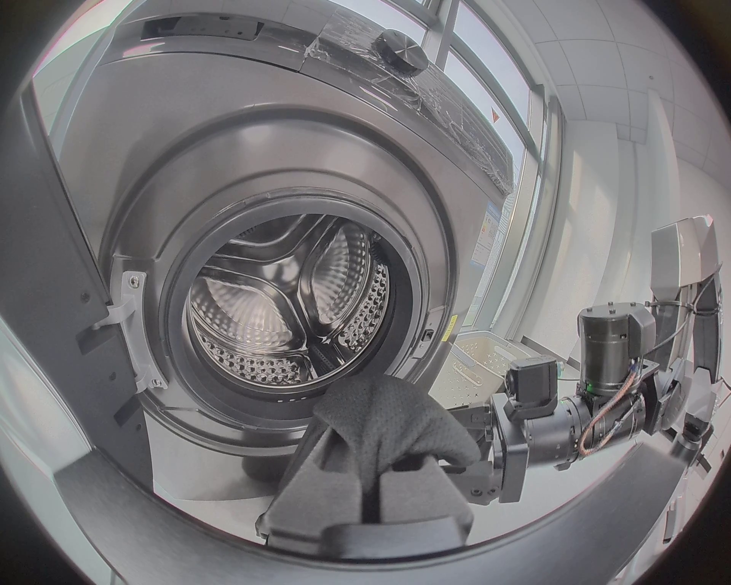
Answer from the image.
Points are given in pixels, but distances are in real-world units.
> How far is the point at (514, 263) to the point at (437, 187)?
186.4 cm
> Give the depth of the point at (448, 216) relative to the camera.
23.7 cm
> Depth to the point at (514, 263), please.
154.8 cm
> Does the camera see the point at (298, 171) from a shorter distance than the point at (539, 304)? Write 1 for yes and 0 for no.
1
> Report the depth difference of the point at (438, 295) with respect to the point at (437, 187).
8.8 cm
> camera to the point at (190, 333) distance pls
17.4 cm
